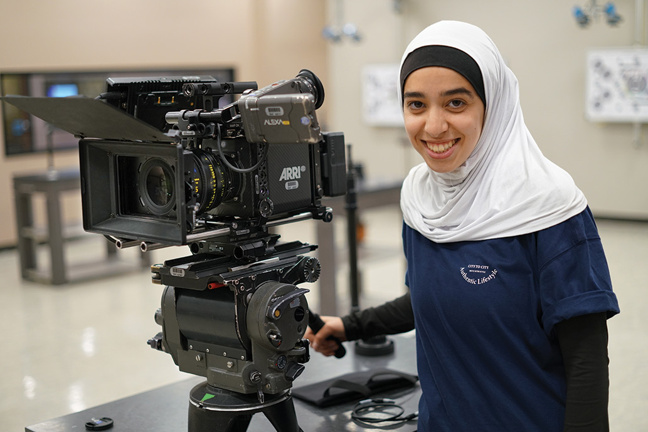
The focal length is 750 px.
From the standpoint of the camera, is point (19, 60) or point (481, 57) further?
point (19, 60)

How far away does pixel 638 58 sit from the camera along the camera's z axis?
682 cm

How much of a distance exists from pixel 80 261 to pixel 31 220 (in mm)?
640

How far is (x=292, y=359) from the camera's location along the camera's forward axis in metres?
1.50

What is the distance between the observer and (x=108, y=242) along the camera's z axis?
6.77 metres

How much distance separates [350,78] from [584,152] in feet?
10.0

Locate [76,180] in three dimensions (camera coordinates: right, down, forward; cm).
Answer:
(-190, -27, 576)

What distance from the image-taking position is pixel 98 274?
19.6ft

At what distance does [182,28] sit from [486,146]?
301 inches

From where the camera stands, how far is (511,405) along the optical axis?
4.66 feet

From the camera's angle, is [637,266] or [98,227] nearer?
[98,227]

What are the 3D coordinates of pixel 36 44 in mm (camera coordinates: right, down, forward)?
(-2734, -1635, 7157)

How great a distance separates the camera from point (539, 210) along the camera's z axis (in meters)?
1.34

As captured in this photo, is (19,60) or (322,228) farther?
(19,60)

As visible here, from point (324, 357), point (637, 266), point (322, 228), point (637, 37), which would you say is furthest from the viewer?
point (637, 37)

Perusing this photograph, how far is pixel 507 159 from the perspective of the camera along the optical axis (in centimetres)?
141

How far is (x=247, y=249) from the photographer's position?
58.3 inches

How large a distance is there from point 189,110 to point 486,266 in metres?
0.66

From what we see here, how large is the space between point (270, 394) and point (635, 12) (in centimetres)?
640

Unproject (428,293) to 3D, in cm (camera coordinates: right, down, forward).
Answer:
(20, 15, 146)

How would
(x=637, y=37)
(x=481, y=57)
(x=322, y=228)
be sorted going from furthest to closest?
(x=637, y=37) → (x=322, y=228) → (x=481, y=57)

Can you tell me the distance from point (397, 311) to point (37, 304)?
4123 mm

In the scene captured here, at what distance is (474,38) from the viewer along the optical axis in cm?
138
